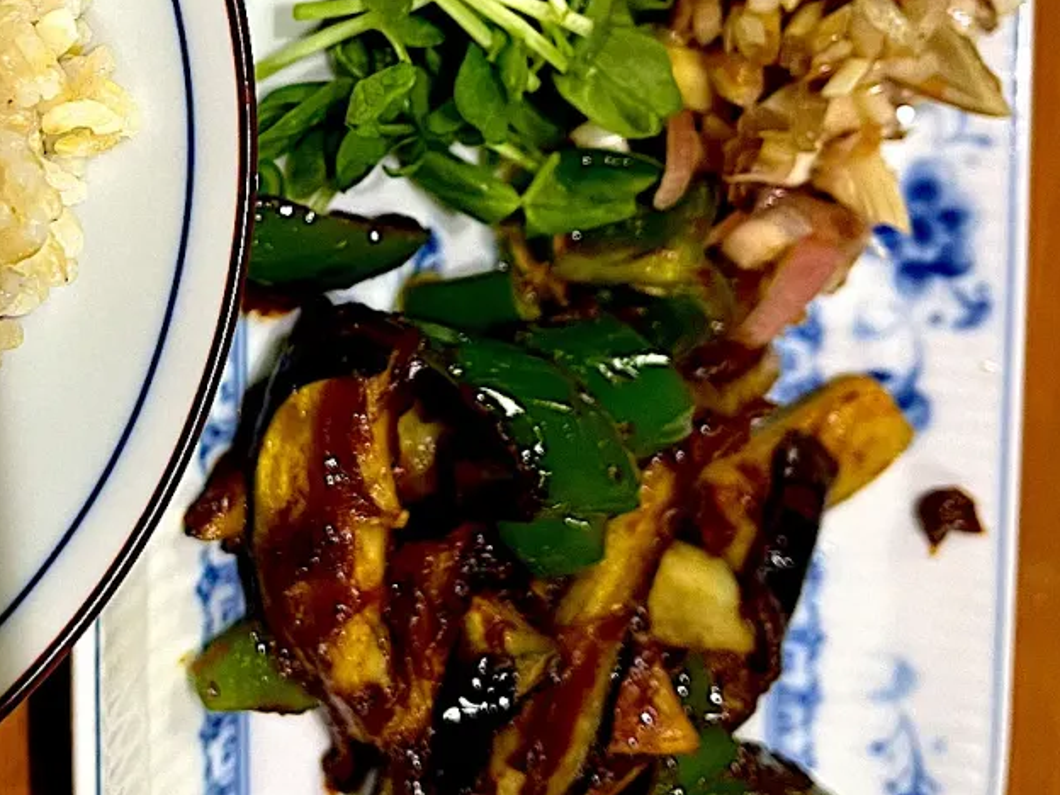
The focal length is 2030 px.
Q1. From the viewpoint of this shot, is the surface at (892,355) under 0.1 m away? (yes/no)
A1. No

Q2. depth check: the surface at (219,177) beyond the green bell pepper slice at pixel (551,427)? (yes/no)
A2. No

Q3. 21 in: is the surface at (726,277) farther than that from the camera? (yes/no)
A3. No

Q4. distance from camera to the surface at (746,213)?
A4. 0.226 m

